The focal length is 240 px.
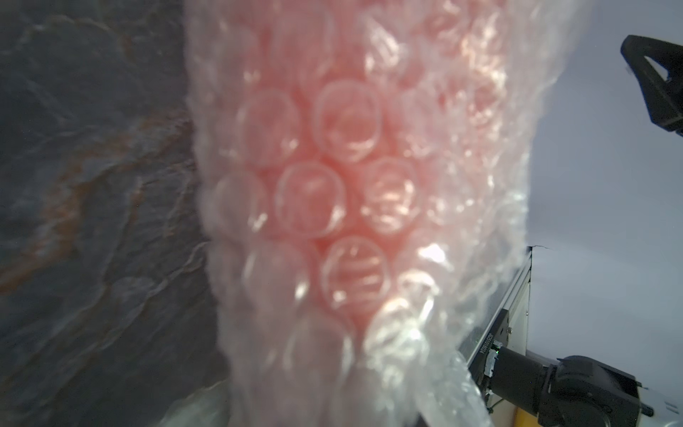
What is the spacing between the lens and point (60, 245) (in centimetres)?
6.5

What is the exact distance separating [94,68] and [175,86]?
0.062 ft

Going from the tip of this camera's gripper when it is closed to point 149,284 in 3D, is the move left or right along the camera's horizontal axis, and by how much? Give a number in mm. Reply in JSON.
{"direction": "left", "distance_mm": 64}

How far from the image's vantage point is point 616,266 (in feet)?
1.559

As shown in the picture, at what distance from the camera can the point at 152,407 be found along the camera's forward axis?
0.083 meters

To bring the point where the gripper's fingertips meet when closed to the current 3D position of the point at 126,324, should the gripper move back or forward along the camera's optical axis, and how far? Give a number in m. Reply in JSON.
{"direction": "back", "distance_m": 0.019}

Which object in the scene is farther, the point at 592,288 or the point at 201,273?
the point at 592,288

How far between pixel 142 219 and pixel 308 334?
6.4cm

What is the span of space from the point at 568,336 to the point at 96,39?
34.43 inches

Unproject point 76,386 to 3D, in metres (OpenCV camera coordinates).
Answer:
(-0.078, 0.048, 0.070)

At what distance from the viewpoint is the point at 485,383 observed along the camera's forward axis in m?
0.327

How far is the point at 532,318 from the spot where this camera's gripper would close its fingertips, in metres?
0.732

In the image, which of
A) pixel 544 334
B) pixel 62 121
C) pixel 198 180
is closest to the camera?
pixel 62 121

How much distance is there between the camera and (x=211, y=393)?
0.313 feet

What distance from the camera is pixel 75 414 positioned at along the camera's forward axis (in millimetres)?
70

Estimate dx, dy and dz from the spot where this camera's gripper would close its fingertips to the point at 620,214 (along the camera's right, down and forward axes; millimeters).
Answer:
(509, -43, 342)

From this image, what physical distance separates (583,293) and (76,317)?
0.772 m

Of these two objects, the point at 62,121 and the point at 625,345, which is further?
the point at 625,345

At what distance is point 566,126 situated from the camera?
41.9cm

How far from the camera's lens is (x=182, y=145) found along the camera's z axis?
0.270 feet

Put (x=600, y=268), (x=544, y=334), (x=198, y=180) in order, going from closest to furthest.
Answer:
(x=198, y=180) < (x=600, y=268) < (x=544, y=334)

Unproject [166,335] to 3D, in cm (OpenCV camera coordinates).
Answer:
(-6.2, 4.1, 8.4)

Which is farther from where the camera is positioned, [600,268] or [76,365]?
[600,268]

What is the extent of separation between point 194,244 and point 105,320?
0.101ft

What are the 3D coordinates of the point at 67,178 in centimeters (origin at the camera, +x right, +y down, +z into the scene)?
(-7.5, -0.8, 6.5)

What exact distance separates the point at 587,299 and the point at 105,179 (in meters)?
0.784

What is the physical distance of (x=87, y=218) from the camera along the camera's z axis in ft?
0.225
